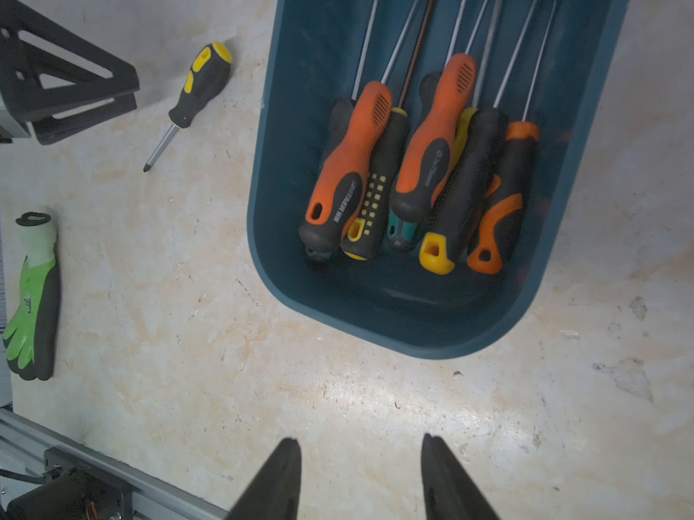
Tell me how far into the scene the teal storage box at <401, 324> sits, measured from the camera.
about 16.7 cm
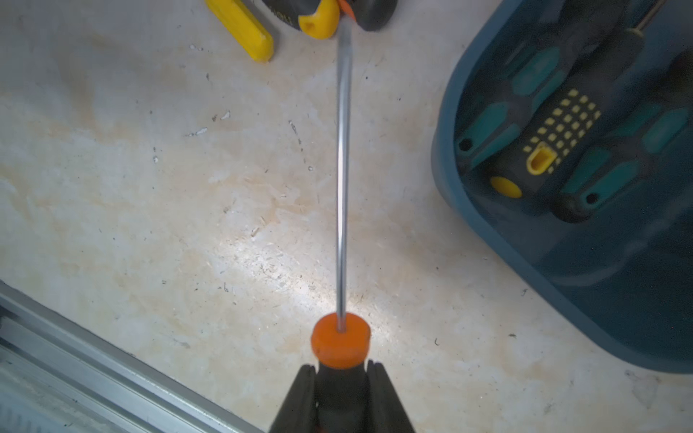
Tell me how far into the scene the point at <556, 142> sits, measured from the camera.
about 12.5 cm
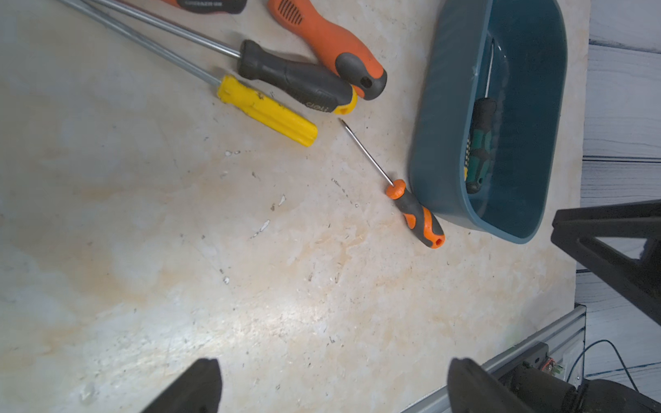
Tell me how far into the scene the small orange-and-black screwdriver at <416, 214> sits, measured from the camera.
about 25.3 cm
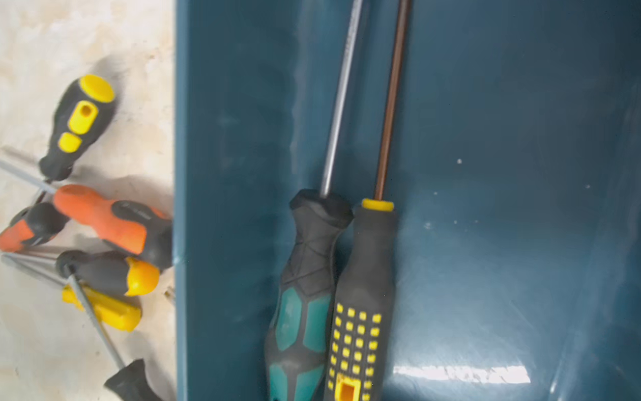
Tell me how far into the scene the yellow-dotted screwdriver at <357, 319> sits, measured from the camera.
about 14.1 cm
